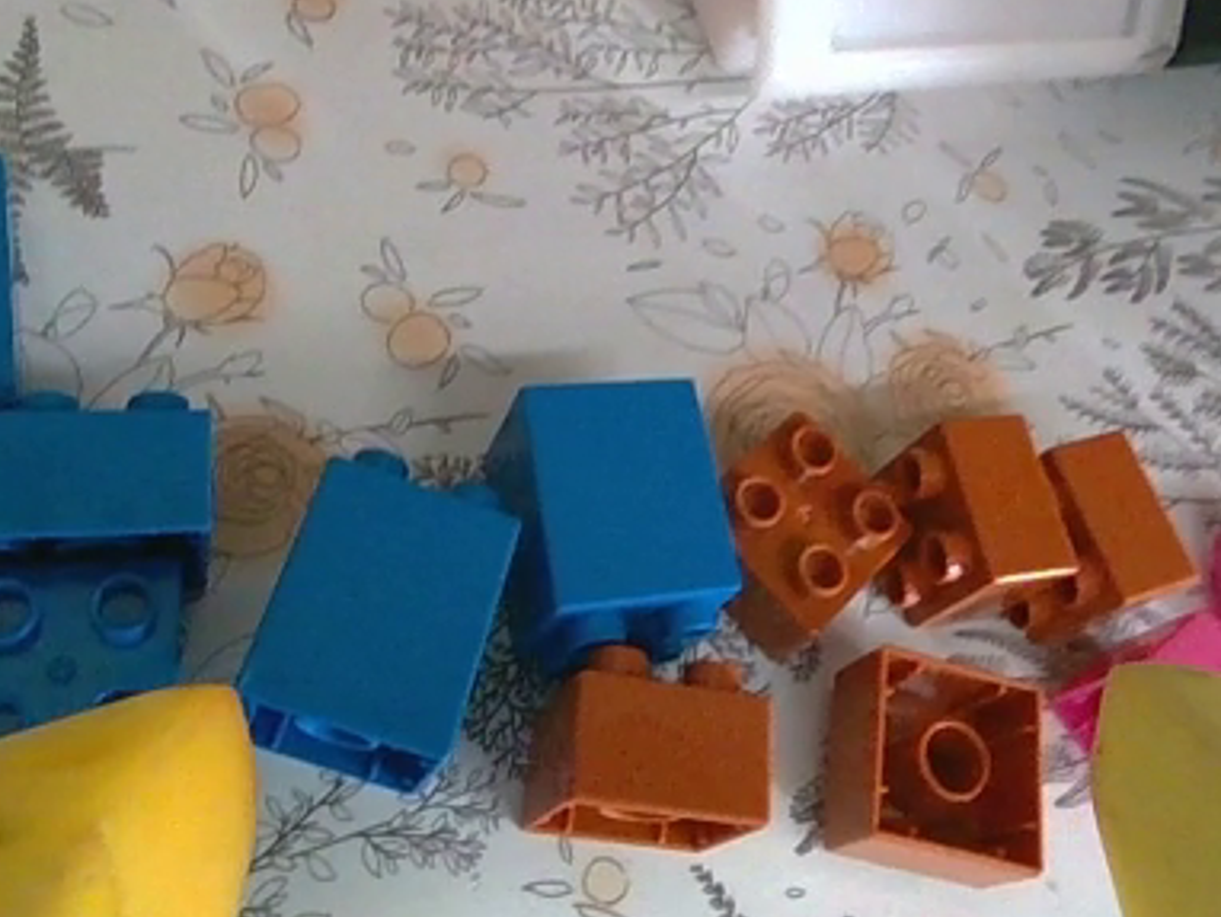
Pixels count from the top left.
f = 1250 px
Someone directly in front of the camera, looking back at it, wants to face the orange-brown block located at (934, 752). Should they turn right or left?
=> left
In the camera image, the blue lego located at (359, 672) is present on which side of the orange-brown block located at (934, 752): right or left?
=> left
